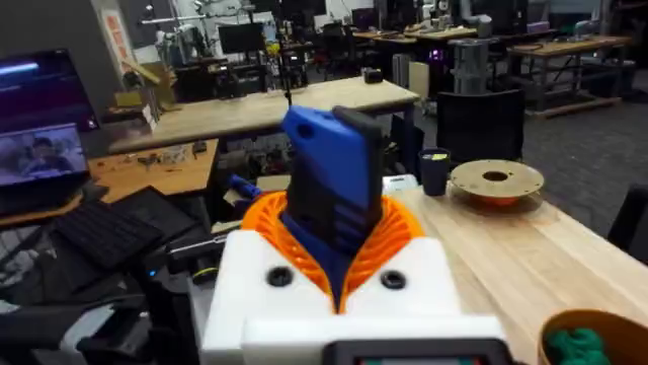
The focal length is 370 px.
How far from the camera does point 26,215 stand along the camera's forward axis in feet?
3.97

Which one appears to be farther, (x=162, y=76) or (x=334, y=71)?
(x=334, y=71)

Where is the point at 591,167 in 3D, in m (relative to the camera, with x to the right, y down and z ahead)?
(1.961, -0.069, 2.751)

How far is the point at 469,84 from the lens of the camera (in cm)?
344.7

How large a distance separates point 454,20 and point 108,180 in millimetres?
3754

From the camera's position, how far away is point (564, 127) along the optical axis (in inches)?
141.75

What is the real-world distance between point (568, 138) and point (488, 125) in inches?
87.56

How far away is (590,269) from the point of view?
649 millimetres

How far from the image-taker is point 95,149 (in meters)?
1.85

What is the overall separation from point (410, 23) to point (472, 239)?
425.5 centimetres

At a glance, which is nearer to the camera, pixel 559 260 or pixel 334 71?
pixel 559 260

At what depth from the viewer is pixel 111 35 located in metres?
2.32

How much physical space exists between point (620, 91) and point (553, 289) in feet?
15.16

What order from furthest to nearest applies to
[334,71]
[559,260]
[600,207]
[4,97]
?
1. [334,71]
2. [600,207]
3. [4,97]
4. [559,260]

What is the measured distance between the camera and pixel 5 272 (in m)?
1.94

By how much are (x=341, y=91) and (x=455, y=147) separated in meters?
0.85

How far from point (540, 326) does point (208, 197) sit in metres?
1.13

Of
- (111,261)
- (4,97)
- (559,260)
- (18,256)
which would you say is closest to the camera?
(559,260)

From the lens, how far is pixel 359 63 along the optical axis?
14.986 ft

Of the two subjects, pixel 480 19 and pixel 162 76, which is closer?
pixel 162 76

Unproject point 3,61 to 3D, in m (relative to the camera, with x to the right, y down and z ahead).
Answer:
(-1.388, -0.495, 1.581)

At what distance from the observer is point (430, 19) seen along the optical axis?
4.08 m

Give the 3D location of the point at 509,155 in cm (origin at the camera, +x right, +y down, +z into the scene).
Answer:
(83.5, -9.9, 170.3)
